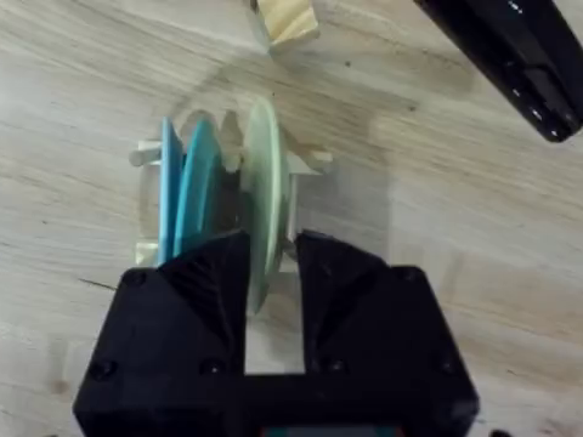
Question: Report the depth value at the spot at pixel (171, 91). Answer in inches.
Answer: 11.4 inches.

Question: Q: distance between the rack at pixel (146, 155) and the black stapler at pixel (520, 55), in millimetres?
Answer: 242 millimetres.

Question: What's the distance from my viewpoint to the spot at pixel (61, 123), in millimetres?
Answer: 286 millimetres.

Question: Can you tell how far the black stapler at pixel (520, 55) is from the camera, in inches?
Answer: 10.9 inches.

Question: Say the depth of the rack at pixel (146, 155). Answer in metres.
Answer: 0.286 metres.

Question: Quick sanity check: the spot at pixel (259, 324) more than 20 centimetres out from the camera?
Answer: Yep.

